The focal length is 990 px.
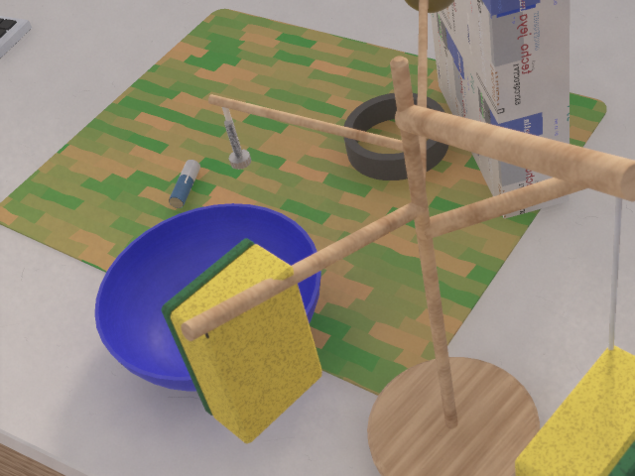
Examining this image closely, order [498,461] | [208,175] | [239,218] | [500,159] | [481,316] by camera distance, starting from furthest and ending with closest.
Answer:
[208,175]
[239,218]
[481,316]
[498,461]
[500,159]

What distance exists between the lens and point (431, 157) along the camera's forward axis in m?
0.86

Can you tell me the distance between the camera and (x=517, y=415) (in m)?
0.66

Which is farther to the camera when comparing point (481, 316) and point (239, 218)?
point (239, 218)

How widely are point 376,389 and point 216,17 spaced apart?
21.41 inches

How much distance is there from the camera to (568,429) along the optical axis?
1.230 feet

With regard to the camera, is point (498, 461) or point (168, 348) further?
point (168, 348)

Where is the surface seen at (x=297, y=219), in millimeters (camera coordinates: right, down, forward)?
(-18, -16, 852)

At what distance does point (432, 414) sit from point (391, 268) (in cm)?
15.3

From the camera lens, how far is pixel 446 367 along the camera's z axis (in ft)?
2.02

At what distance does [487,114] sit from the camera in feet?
2.51

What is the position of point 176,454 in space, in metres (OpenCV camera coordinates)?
(-0.101, 0.156, 0.710)

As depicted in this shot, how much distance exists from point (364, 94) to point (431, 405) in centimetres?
37.5

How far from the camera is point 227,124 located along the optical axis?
53.6 cm

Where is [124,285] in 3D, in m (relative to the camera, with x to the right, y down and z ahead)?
(-0.152, 0.037, 0.779)

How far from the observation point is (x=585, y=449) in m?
0.37

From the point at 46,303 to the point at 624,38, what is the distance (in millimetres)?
590

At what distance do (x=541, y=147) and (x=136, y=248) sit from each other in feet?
1.58

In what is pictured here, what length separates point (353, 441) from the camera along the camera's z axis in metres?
0.69

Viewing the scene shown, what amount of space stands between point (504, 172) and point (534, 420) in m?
0.21

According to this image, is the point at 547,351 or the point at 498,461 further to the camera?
the point at 547,351

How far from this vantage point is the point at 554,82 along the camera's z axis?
0.72 metres

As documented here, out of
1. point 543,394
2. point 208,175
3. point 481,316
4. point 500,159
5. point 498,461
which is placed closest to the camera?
point 500,159
